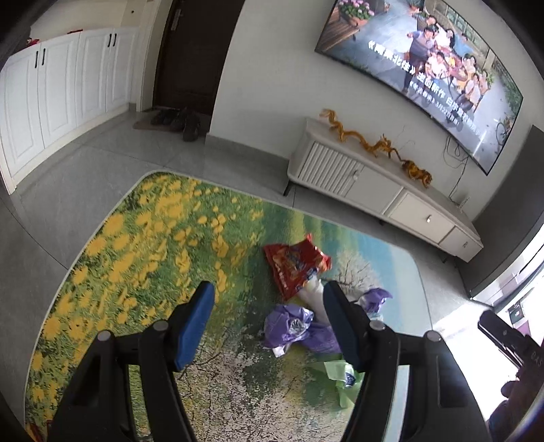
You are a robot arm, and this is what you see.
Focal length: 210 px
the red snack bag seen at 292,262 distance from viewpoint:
259 mm
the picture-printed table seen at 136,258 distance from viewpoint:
223 mm
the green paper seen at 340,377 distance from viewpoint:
150 mm
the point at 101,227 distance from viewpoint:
230 mm
